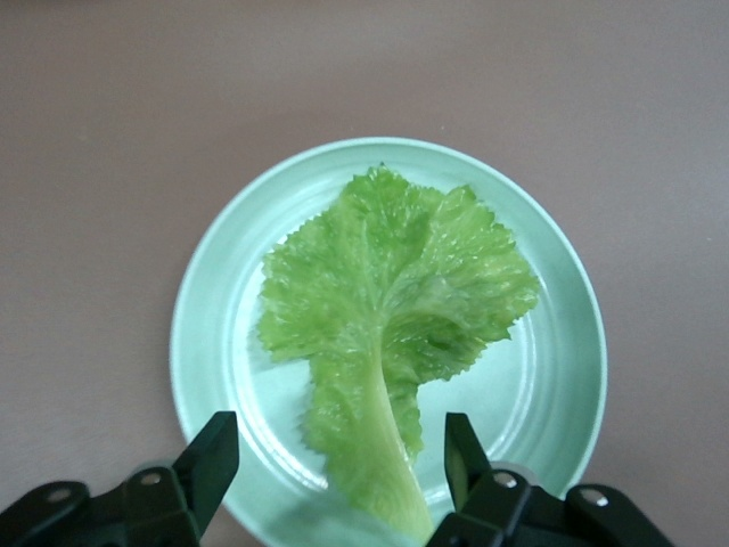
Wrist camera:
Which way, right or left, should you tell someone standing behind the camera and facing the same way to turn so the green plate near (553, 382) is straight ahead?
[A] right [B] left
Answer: A
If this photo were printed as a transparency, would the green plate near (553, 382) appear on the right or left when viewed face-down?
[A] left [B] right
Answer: A
